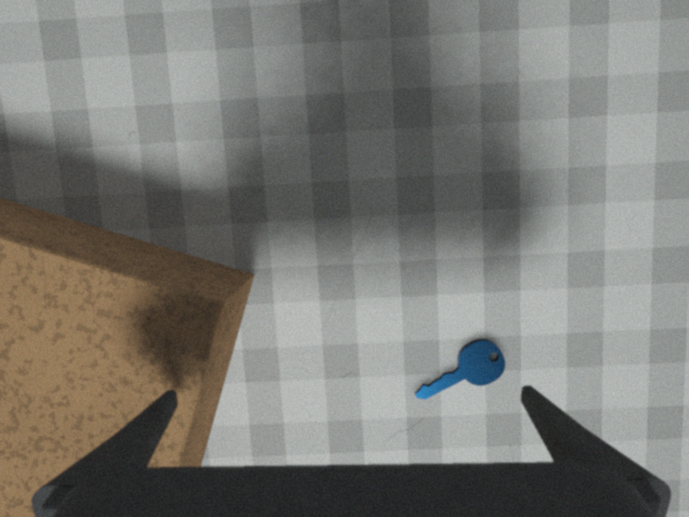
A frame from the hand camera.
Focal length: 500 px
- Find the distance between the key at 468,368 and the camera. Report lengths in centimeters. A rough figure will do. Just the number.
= 21
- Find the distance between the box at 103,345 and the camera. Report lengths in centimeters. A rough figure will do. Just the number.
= 16
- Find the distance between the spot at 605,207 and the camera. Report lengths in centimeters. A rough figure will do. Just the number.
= 20
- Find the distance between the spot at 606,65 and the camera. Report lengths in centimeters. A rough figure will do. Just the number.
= 19
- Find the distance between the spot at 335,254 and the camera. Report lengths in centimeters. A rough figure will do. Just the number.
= 21
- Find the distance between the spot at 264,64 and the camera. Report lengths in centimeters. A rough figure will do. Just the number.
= 20
